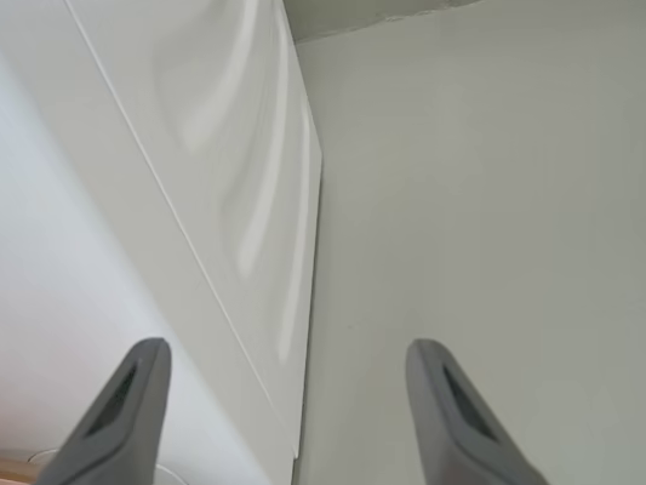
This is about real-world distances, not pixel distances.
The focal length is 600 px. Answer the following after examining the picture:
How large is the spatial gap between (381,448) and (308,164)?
0.323 m

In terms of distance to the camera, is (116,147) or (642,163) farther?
(642,163)

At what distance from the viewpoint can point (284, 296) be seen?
480 millimetres

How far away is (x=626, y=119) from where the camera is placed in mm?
691

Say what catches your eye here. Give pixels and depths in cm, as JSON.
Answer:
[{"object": "white washing machine", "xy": [4, 164], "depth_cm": 20.4}]

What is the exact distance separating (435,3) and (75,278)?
88.1cm

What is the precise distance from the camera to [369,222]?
0.661 m

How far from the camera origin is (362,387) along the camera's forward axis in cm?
50.2

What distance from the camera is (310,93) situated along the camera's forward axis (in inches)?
35.44

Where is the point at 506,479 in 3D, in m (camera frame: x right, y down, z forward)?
(0.024, 0.031, 0.076)

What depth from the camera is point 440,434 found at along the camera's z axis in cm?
8.8

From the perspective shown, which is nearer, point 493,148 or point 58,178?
point 58,178

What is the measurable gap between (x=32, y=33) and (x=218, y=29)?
219 mm

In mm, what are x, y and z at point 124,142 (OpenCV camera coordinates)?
(-83, -41, 250)

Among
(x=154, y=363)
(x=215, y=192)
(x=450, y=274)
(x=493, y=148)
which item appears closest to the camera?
(x=154, y=363)

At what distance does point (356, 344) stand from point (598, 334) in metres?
0.196

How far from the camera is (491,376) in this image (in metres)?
0.485

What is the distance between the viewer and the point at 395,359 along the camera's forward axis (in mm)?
518
